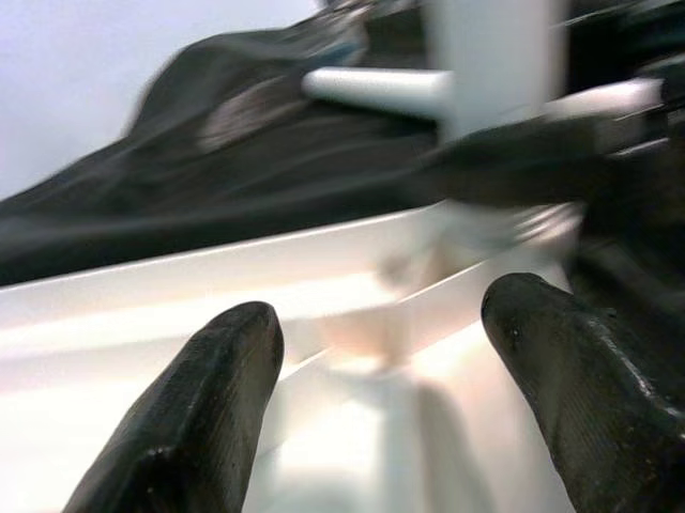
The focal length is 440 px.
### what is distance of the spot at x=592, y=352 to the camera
67 millimetres.

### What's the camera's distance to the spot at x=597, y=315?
73 millimetres.

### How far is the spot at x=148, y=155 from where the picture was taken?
380 millimetres.

